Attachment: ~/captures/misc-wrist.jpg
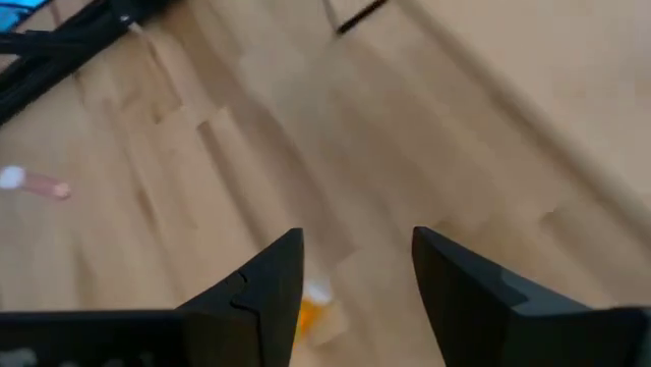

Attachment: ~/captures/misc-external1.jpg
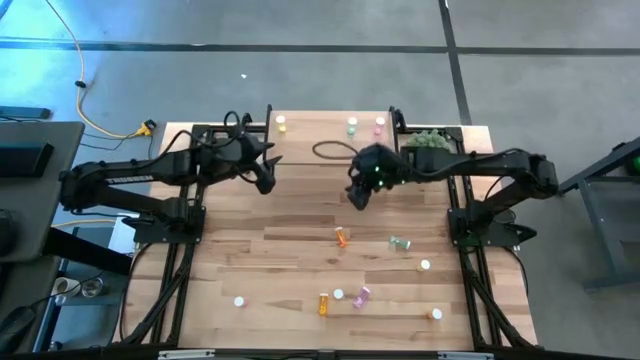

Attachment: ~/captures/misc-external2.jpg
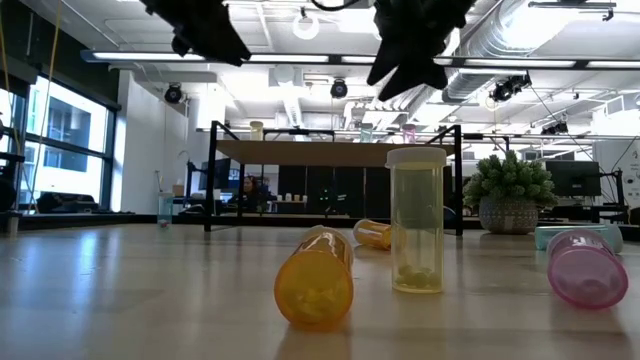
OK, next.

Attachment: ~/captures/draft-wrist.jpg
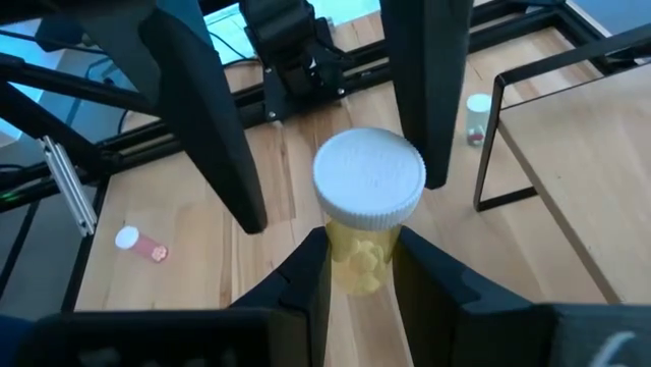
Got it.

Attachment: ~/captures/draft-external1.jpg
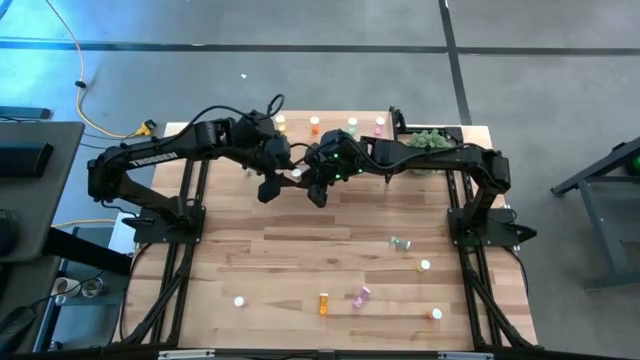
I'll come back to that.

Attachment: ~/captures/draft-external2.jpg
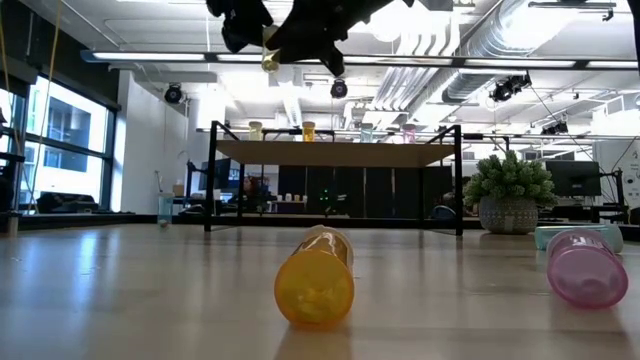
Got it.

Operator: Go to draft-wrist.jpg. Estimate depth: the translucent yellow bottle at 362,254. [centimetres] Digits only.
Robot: 9.5
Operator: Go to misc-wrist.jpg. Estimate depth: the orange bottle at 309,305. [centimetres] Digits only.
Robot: 29.6
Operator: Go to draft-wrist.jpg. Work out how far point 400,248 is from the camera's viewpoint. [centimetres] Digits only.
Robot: 9.2
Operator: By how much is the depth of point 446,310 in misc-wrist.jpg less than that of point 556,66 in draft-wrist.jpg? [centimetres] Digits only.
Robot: 11.9
